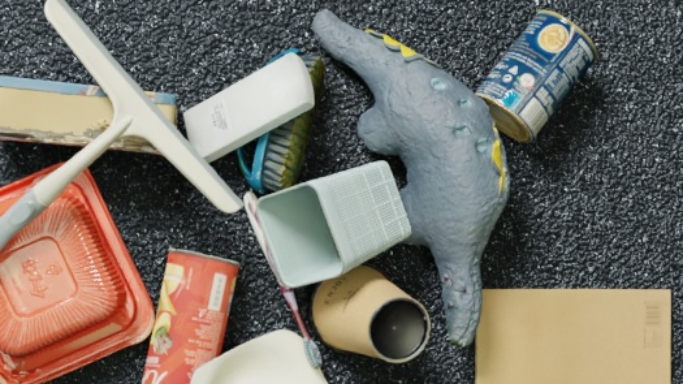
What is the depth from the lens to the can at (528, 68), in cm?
118.4
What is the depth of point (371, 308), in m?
1.09
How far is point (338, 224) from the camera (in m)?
1.08
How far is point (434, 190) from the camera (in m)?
1.12
